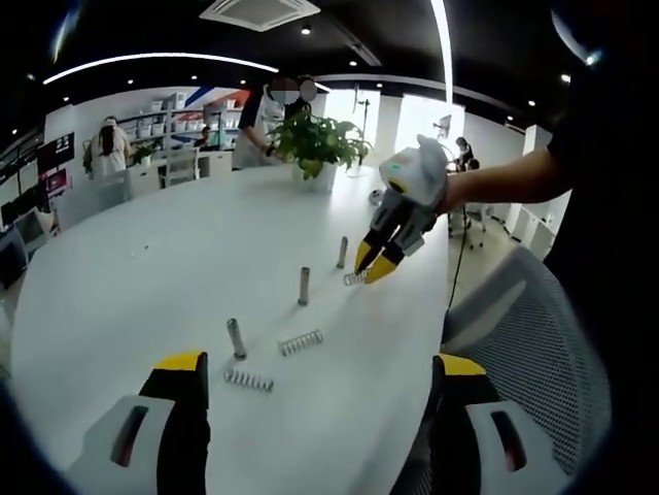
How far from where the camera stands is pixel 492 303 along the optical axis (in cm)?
23.0

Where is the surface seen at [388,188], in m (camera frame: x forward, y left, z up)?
(0.289, -0.090, 0.096)

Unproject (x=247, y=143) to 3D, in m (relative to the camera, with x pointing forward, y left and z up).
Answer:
(1.241, 0.512, 0.741)

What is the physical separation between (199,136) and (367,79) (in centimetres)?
408.6

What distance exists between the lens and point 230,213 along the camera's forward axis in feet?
1.87

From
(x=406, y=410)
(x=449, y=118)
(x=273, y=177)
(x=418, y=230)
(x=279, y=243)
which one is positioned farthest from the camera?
(x=449, y=118)

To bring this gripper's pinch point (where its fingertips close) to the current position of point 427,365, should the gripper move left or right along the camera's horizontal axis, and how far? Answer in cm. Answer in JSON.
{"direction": "right", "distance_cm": 12.3}

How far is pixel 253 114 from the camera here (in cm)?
110.3

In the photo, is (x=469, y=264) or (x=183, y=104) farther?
(x=183, y=104)

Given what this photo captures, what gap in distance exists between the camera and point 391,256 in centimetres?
27.1

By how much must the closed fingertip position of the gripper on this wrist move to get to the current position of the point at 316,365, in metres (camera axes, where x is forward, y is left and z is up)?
(0.105, 0.013, -0.062)

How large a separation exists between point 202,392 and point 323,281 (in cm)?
29.1

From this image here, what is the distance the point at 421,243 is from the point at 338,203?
0.51 m

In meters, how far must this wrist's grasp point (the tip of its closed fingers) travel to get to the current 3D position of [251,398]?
0.13

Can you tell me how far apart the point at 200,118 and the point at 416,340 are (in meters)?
5.36

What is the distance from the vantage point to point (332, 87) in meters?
4.41

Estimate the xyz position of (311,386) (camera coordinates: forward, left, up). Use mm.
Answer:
(196, 14, -134)

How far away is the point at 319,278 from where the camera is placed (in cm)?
35.9

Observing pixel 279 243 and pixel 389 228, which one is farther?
pixel 279 243

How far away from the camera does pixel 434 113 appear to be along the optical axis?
3669 millimetres

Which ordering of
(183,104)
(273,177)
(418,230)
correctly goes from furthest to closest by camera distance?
(183,104) > (273,177) > (418,230)

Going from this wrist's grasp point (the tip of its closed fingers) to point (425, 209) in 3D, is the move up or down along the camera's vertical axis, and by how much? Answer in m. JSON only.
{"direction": "up", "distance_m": 0.116}

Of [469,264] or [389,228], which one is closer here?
[389,228]

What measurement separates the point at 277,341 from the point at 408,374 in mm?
160

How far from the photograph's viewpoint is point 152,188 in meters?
1.79

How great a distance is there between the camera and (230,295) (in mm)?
299

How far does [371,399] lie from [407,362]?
0.228ft
